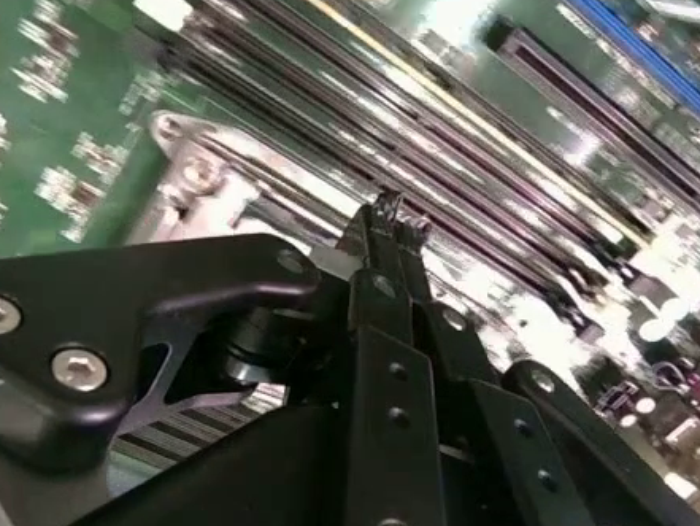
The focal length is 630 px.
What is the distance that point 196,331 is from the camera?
9.9 cm

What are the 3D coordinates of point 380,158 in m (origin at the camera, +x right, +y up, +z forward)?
(0.008, 0.029, 0.174)

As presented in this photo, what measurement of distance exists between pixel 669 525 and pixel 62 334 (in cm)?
8.8

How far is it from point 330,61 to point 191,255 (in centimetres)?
7.8

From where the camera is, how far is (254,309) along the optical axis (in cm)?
10.7

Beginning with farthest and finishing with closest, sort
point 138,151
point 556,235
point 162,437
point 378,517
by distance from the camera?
point 162,437 → point 556,235 → point 138,151 → point 378,517

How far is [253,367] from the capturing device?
111mm

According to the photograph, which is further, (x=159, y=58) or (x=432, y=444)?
(x=159, y=58)

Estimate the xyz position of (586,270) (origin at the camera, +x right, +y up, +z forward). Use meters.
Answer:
(0.072, -0.002, 0.194)

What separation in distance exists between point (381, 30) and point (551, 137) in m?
0.06

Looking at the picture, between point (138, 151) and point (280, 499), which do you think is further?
point (138, 151)

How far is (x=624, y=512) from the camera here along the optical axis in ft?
0.32

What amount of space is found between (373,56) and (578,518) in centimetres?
12.0

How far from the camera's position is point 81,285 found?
85 mm

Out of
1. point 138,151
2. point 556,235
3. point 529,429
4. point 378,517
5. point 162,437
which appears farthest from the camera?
point 162,437

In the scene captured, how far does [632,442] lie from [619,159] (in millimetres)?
107

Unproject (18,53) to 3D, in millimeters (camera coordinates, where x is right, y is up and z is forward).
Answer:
(-82, 52, 153)

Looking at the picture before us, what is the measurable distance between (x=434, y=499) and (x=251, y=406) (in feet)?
0.49

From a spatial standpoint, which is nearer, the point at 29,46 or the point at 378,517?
the point at 378,517

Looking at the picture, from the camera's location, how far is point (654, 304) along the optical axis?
0.671ft

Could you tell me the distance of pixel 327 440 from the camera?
8.4cm

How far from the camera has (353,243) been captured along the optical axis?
151mm

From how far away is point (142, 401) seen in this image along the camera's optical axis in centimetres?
9.5
